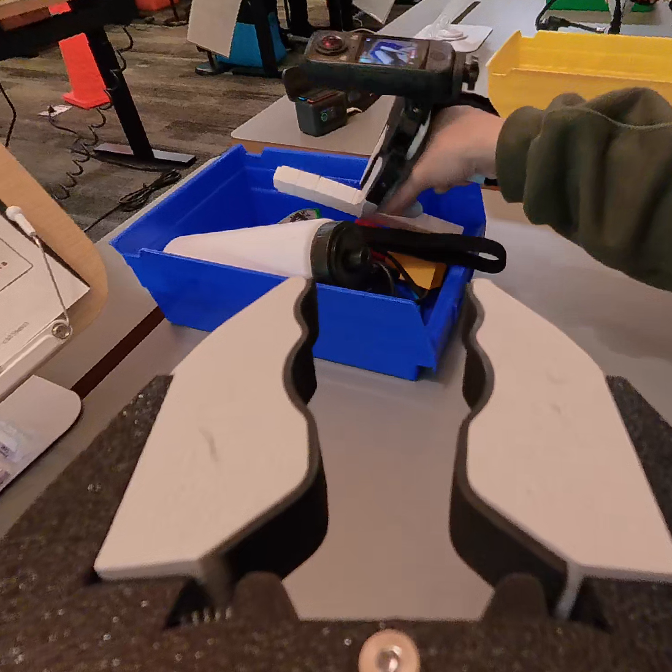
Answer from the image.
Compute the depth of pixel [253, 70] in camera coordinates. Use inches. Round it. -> ~135 inches
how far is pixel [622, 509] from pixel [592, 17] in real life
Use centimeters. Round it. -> ~153 centimeters
